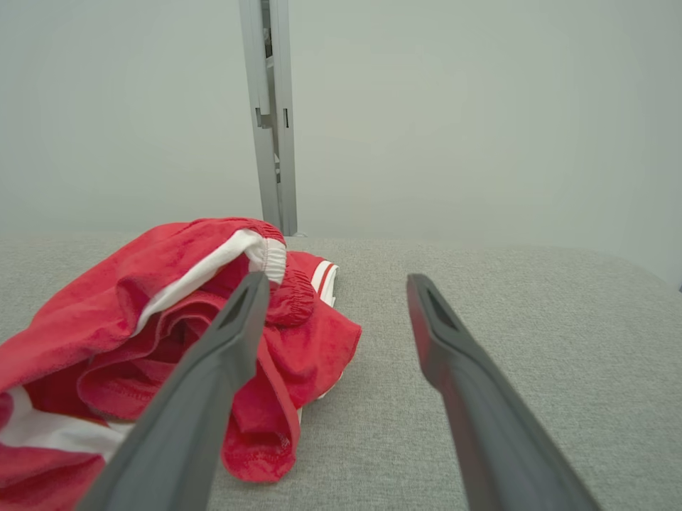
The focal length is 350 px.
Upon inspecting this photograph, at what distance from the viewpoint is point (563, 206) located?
0.74 metres

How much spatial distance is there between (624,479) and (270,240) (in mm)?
244

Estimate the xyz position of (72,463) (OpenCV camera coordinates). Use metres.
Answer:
(-0.133, 0.104, 0.163)

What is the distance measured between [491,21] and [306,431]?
69.2cm

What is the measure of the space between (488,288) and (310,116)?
48.1 cm

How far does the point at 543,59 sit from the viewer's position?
0.62m

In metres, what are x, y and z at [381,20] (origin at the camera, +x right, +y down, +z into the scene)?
(0.070, -0.405, 0.599)

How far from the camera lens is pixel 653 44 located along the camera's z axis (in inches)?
23.80

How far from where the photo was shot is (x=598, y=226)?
2.503ft

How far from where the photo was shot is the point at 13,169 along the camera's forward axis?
727 mm

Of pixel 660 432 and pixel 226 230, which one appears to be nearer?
pixel 226 230

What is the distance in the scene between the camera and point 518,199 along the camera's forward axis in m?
0.74

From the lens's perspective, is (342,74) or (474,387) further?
(342,74)

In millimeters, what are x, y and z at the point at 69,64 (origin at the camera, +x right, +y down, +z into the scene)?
(-520, -368, 630)

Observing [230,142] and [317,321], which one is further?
[230,142]

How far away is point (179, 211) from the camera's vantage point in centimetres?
76.9

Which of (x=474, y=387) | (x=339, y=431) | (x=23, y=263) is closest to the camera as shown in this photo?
(x=474, y=387)

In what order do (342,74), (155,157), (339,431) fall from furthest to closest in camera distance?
1. (155,157)
2. (342,74)
3. (339,431)

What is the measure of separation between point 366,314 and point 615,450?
0.619 feet

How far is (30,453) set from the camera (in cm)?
15.2

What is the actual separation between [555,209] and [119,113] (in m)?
0.91

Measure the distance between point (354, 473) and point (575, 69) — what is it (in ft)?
2.45

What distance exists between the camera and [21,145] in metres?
0.70
